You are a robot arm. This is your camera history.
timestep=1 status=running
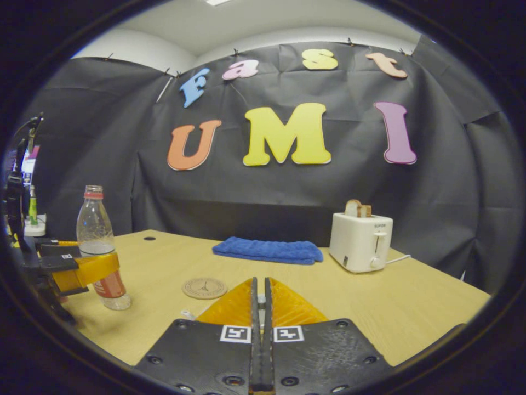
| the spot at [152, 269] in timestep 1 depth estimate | 15 in |
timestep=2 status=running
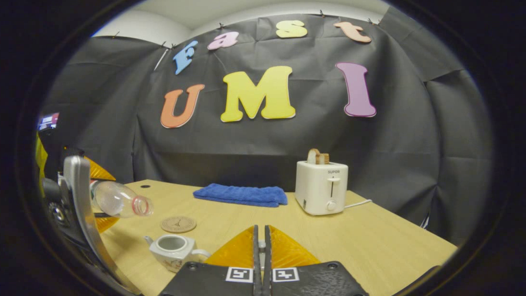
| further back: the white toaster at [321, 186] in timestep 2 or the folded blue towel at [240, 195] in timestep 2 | the folded blue towel |
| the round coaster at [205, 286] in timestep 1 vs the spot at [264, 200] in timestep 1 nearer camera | the round coaster at [205, 286] in timestep 1 |
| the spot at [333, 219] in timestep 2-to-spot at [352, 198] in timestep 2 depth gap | 7 in |
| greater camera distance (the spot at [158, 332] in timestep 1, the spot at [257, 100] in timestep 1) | the spot at [257, 100] in timestep 1 |
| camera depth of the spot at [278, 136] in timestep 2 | 27 in |
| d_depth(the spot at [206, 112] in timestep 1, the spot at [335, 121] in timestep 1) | 10 in |
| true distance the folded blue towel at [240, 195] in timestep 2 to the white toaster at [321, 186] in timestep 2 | 13 in |
